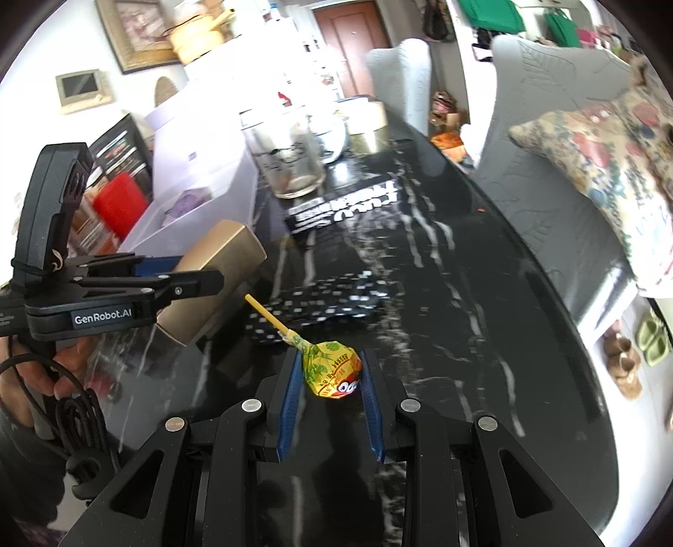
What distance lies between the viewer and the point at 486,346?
0.129 m

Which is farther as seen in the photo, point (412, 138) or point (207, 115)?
point (207, 115)

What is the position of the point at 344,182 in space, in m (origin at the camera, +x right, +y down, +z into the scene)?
(0.018, -0.132, 0.307)

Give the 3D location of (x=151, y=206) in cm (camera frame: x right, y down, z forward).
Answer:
(-35.3, -16.0, 40.3)

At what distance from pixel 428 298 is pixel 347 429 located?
9.7 cm

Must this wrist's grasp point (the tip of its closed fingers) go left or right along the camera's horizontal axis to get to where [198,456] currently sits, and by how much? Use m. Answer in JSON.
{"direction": "left", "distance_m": 0.043}

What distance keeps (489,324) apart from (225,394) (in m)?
0.180

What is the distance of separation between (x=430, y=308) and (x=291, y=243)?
5.83 inches

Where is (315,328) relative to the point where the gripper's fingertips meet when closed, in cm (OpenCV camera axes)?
(-1.2, -0.9, 4.6)

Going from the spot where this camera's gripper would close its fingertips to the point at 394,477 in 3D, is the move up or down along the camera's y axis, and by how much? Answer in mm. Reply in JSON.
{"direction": "down", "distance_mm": 57}

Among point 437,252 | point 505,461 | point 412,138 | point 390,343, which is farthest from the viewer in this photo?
point 412,138

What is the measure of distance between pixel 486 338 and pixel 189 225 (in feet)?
1.019

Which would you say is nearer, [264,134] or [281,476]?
[281,476]

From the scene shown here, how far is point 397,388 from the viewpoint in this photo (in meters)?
0.091

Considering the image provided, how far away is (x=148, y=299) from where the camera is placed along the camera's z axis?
11.0cm

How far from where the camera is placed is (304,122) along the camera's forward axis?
9.83 inches

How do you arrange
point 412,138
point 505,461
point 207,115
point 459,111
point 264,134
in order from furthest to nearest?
1. point 459,111
2. point 207,115
3. point 412,138
4. point 264,134
5. point 505,461

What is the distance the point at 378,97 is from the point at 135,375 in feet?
3.199

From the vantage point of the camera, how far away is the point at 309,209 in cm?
23.5

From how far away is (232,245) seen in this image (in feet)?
0.593

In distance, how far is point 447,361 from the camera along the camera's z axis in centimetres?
13.2

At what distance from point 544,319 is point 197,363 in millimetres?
256

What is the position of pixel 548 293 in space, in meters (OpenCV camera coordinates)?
(0.150, 0.004, 0.132)

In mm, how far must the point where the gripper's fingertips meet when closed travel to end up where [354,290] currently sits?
49

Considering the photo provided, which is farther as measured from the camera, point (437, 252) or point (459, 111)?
point (459, 111)

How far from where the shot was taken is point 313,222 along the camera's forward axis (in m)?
0.245

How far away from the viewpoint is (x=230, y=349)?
7.25 inches
